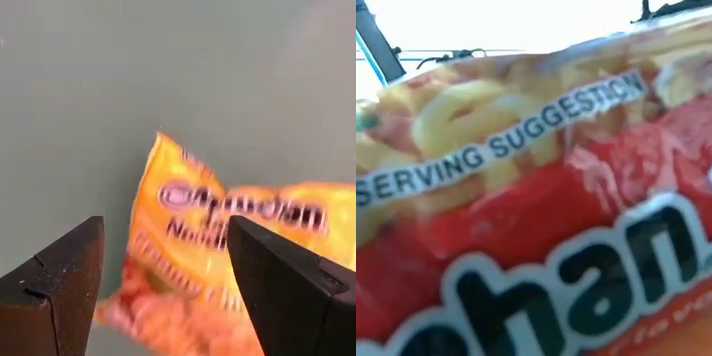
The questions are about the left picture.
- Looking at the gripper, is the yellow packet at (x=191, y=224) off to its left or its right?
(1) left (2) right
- 2
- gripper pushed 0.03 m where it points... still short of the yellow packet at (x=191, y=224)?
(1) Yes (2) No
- 1
